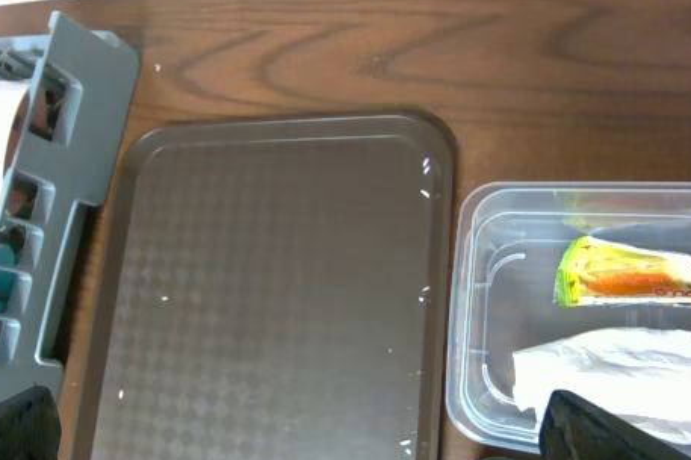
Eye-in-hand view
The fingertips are 10.5 inches off the table.
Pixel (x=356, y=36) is 0.0 inches above the table.
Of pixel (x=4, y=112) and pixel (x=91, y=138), pixel (x=91, y=138) is lower.
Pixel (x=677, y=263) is 1.0 inches above the table.
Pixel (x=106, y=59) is 1.6 inches above the table.
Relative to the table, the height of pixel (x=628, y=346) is 0.8 inches.
